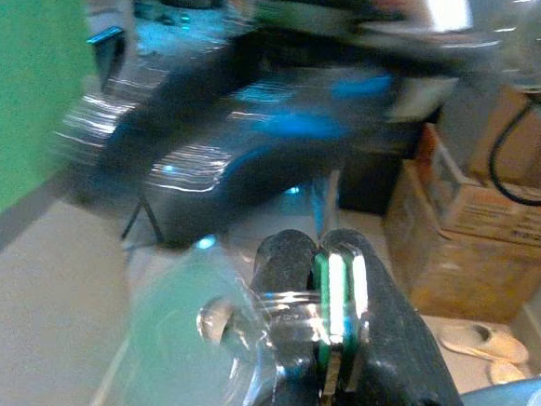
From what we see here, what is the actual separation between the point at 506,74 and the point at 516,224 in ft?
2.95

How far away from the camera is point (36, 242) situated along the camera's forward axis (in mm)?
532

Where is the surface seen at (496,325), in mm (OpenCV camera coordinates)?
(697, 377, 1119)

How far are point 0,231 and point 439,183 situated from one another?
1041 millimetres

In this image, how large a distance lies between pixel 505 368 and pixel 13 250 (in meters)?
1.14

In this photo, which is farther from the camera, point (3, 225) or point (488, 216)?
point (488, 216)

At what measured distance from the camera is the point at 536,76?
0.698 ft

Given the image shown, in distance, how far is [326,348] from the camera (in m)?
0.06

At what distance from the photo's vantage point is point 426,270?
1.06 m

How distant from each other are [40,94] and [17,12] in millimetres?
89

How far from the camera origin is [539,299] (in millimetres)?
1029

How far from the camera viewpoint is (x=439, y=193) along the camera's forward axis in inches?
42.46

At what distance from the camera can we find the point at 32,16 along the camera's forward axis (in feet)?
1.45

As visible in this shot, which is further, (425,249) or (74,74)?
(425,249)

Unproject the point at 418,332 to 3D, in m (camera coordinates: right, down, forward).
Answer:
(0.026, 0.023, 0.064)

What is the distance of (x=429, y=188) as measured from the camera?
1.16 m

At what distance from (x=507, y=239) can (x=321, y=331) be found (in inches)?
43.77

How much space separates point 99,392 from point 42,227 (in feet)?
1.48

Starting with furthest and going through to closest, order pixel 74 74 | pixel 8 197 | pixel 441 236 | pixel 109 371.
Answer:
pixel 441 236, pixel 109 371, pixel 74 74, pixel 8 197

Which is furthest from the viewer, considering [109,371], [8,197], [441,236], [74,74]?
[441,236]

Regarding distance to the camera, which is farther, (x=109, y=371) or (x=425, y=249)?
(x=425, y=249)

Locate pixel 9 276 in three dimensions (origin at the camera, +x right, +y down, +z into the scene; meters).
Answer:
(-0.332, 0.094, 0.488)

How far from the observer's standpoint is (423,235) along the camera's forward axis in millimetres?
1109
